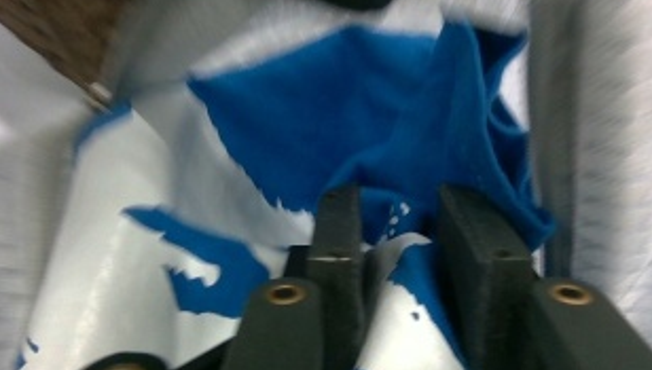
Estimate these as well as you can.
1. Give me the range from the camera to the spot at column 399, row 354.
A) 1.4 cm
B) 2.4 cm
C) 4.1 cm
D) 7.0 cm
D) 7.0 cm
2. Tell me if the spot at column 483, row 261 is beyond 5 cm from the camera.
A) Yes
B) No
A) Yes
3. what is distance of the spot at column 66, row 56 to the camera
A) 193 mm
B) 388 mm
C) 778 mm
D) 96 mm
A) 193 mm
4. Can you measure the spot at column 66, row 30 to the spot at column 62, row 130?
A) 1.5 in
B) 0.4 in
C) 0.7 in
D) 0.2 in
A) 1.5 in
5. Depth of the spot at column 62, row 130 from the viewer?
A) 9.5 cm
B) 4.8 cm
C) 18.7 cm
C) 18.7 cm
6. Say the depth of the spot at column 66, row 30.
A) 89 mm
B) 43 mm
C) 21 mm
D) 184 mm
D) 184 mm
